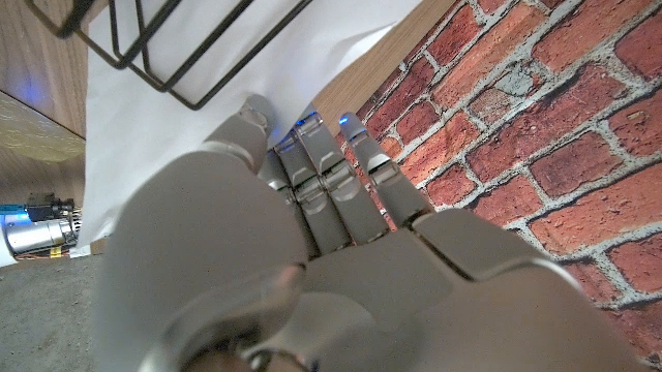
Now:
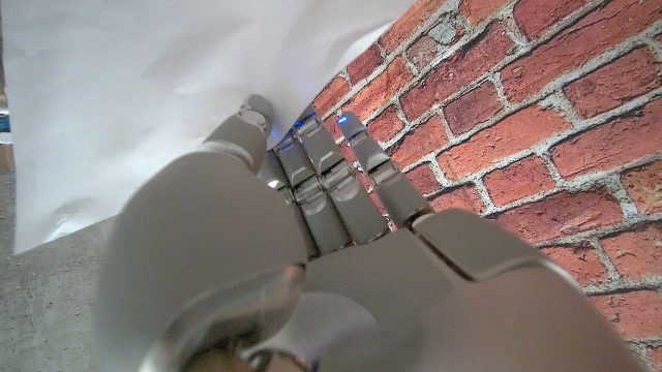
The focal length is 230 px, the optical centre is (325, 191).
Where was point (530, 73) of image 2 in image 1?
[658, 119]
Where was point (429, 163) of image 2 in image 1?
[518, 231]
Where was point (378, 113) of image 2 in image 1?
[438, 172]
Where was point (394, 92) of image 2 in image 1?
[458, 150]
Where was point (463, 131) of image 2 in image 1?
[564, 193]
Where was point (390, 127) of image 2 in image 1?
[457, 188]
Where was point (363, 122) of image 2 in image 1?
[422, 182]
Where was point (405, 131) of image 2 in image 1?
[479, 193]
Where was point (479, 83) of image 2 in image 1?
[577, 134]
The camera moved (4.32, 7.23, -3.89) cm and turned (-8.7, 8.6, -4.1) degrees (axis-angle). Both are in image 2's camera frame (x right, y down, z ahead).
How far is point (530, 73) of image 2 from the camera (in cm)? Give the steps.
Same point in image 1: (658, 119)
Lens distortion: small, but non-square pixels can throw off triangulation
Depth by eye ≈ 36.4 cm
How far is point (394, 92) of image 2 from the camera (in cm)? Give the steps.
Same point in image 1: (458, 150)
Lens distortion: small, but non-square pixels can throw off triangulation
Depth by eye ≈ 49.5 cm
